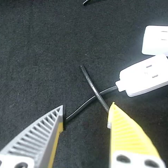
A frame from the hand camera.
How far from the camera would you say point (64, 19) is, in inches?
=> 8.9
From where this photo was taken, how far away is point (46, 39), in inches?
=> 8.5
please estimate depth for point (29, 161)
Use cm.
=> 7.0
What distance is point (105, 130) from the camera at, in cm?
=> 16.7
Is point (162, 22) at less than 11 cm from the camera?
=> No.
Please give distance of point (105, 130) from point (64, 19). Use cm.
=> 16.1
